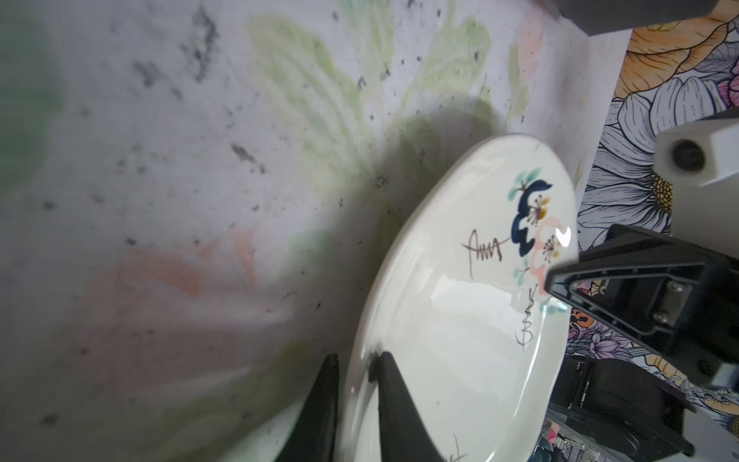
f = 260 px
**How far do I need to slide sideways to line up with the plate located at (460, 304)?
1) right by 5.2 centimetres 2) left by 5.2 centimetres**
1

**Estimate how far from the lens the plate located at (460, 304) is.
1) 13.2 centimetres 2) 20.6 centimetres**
1

